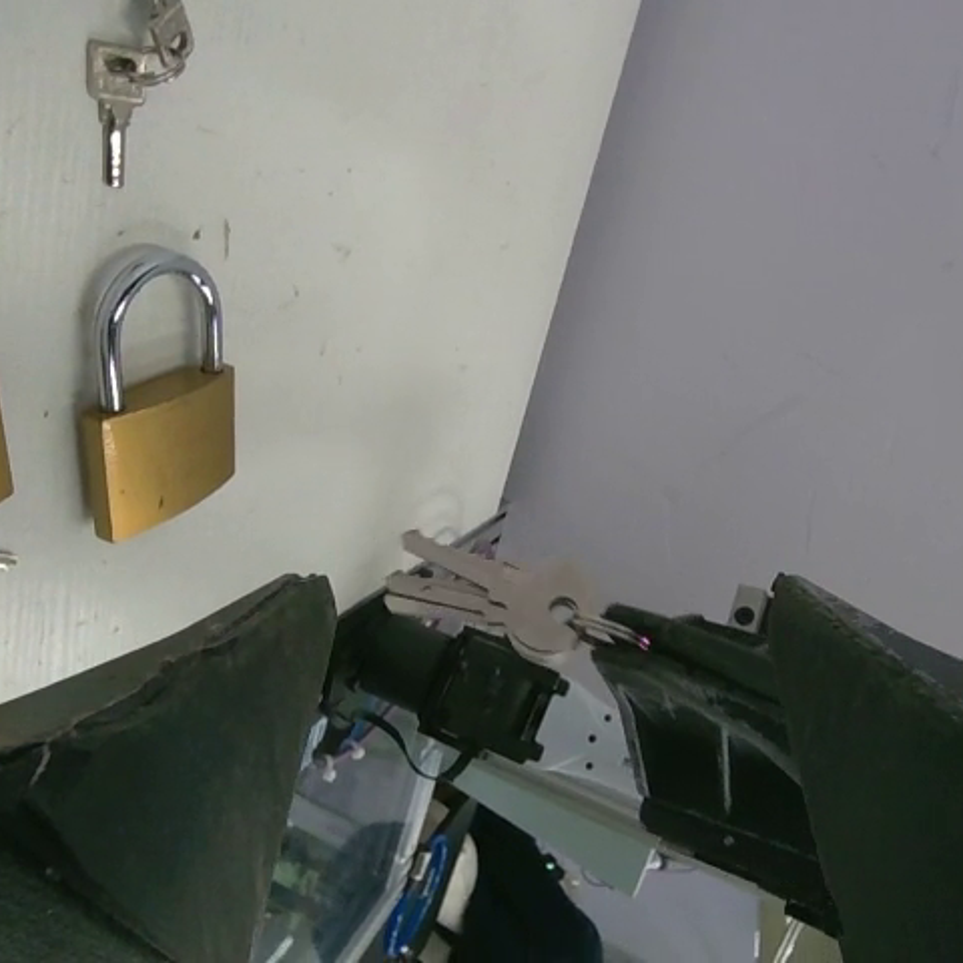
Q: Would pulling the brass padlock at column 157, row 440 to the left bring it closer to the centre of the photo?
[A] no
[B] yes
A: A
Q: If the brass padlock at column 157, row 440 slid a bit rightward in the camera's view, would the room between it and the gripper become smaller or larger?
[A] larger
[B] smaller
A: B
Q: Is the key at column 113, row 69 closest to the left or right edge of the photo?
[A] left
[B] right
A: A
